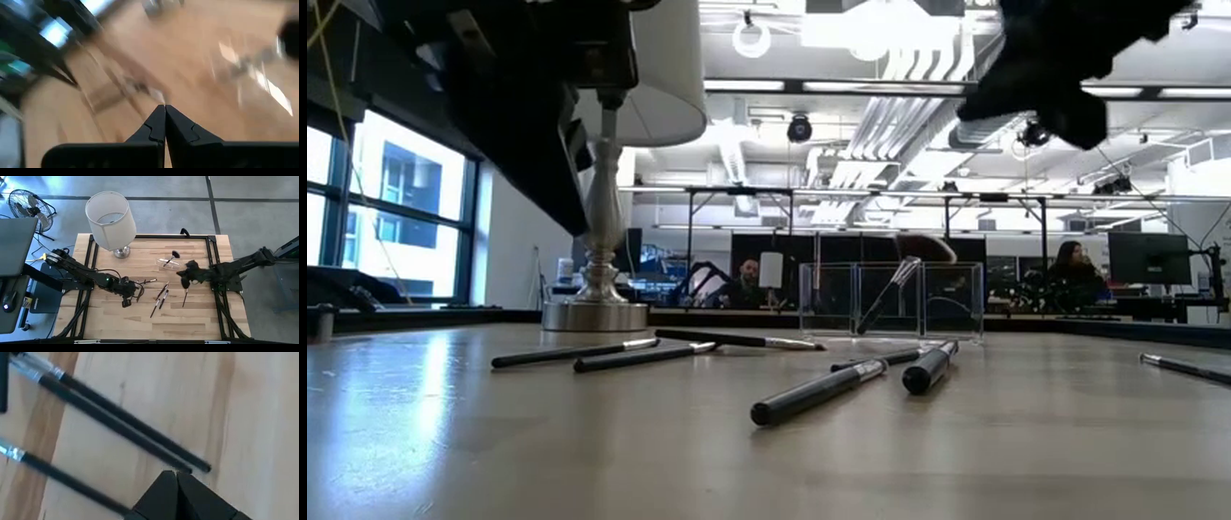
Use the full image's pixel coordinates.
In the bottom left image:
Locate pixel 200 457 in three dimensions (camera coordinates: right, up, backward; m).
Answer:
(0.031, -0.013, -0.187)

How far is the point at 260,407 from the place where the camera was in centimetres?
19.8

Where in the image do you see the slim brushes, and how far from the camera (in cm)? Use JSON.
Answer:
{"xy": [98, 409], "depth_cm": 18.2}

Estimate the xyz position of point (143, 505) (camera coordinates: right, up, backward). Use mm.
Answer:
(-2, -18, -78)

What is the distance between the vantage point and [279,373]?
204 mm

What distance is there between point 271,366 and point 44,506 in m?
0.167

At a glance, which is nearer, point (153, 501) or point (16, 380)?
point (153, 501)

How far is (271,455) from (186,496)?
0.128 m

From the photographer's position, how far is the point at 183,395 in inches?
7.58

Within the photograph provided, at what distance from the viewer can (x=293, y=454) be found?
19.5 centimetres

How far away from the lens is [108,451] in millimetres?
181

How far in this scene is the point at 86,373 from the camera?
0.187m

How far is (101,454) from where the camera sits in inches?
7.08

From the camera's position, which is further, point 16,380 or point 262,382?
point 262,382

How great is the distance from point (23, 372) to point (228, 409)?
127mm

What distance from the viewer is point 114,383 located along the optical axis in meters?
0.188

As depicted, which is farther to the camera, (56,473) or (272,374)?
(272,374)
